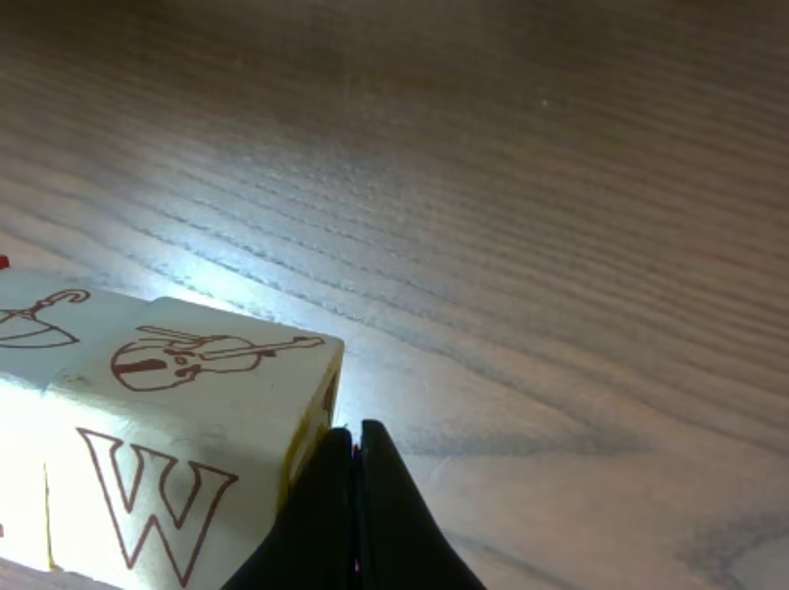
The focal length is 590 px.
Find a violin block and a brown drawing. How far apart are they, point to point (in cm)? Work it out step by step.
Violin block: at (186, 408), depth ≈ 8.0 cm
Brown drawing: at (157, 363), depth ≈ 9.1 cm
Difference across the image ≈ 0.8 cm
Depth difference = 9.1 - 8.0 = 1.1 cm
Distance = sqrt(difference across the image^2 + depth difference^2) = sqrt(0.8^2 + 1.1^2) = 1.4 cm
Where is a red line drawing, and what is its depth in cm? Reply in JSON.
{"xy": [186, 538], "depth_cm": 8.1}
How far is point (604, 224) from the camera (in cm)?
19.5
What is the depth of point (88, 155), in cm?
20.6
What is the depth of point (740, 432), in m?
0.205
